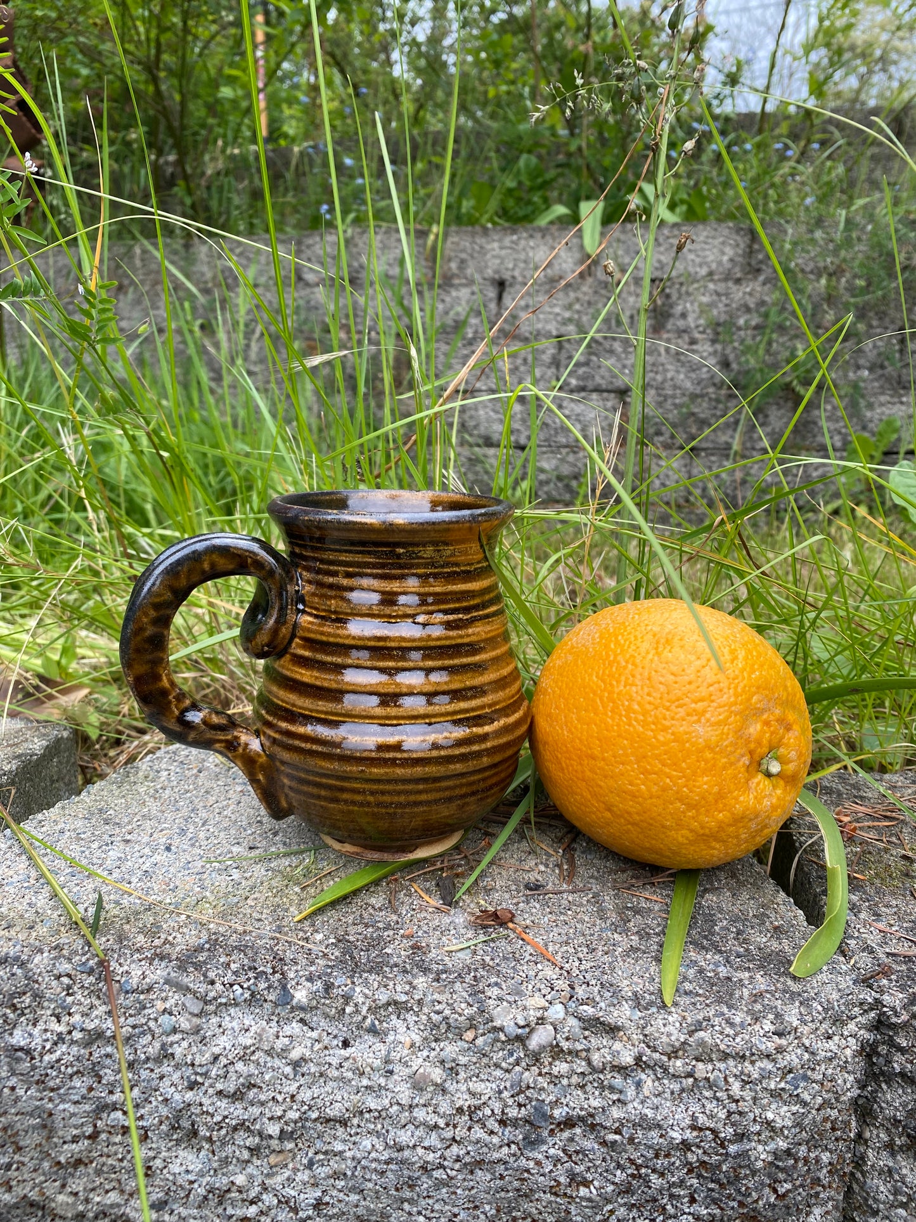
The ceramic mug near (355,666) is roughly 12 cm across.
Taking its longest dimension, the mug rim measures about 7 cm.
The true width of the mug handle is 5 cm.
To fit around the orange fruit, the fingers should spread 9 cm.
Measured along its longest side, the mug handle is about 9 cm.
